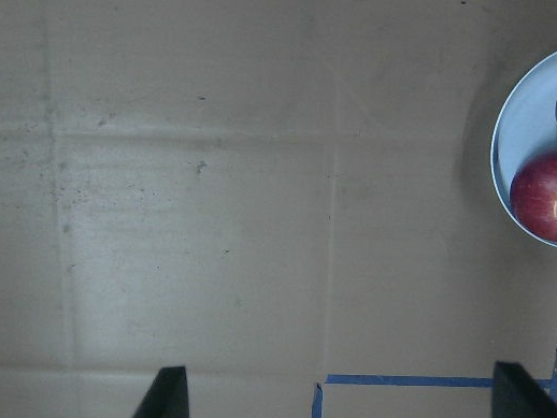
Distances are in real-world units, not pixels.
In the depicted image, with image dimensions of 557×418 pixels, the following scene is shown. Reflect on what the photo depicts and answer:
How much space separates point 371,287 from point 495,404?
1.089 ft

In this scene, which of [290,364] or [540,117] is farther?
[290,364]

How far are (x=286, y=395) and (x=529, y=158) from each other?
326 millimetres

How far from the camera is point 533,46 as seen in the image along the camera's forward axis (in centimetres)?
41.8

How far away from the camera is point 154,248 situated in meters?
0.475

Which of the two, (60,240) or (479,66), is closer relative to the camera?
(479,66)

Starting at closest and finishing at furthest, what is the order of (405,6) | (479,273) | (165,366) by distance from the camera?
(405,6) → (479,273) → (165,366)

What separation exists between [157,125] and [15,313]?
0.233m

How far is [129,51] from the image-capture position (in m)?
0.435

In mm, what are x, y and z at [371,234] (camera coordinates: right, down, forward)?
(87, 24, 463)

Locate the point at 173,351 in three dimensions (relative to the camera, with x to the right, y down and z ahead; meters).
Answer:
(-0.102, 0.140, 0.498)

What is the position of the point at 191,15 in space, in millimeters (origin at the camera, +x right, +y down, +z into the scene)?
(-74, -166, 426)

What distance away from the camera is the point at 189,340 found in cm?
49.4

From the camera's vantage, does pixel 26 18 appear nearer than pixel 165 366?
Yes

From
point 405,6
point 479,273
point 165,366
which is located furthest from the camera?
point 165,366

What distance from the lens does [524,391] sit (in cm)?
12.5

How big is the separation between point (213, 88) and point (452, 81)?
211mm

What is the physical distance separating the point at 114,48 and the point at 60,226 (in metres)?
0.171

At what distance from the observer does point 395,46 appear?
1.390 feet

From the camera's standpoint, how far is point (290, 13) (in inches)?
16.60

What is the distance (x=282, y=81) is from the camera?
43.5 cm

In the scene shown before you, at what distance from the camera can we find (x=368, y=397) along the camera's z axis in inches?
19.69

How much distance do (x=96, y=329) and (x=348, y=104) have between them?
1.061 feet
